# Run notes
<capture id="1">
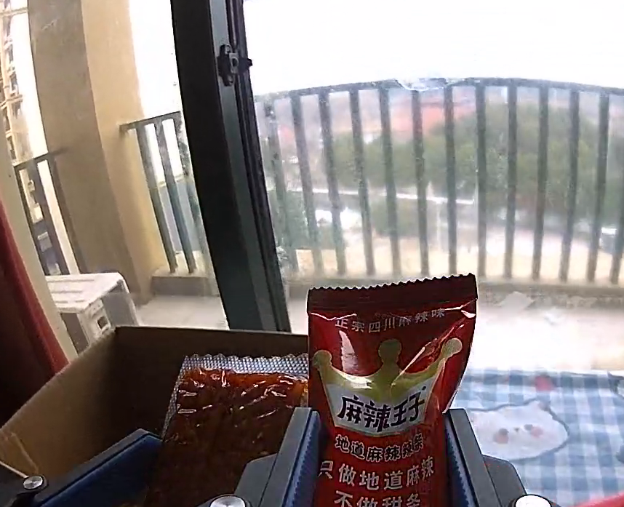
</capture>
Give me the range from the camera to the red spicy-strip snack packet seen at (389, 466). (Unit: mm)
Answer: 105 mm.
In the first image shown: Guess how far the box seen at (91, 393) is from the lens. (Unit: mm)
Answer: 356 mm.
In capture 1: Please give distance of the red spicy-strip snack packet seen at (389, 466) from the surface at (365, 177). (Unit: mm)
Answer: 591 mm.
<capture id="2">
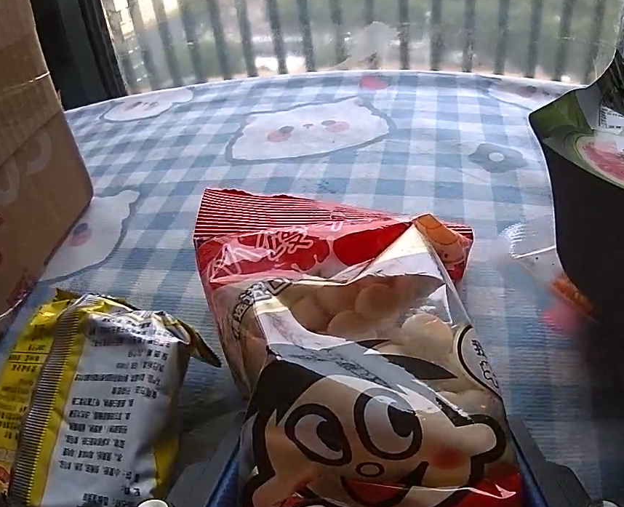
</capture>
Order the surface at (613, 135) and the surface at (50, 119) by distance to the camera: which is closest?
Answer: The surface at (613, 135).
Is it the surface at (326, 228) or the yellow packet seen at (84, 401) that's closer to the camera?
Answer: The yellow packet seen at (84, 401).
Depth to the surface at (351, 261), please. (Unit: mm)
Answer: 131 mm.
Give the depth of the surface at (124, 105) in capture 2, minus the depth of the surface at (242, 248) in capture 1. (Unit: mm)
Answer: -297 mm.
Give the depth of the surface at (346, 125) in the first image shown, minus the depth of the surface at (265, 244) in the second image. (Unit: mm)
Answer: 502 mm.
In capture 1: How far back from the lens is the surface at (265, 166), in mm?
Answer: 710 mm.
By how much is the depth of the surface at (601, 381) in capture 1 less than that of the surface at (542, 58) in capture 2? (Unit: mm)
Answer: 76 mm.
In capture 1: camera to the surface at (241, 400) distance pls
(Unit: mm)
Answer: 146 mm.
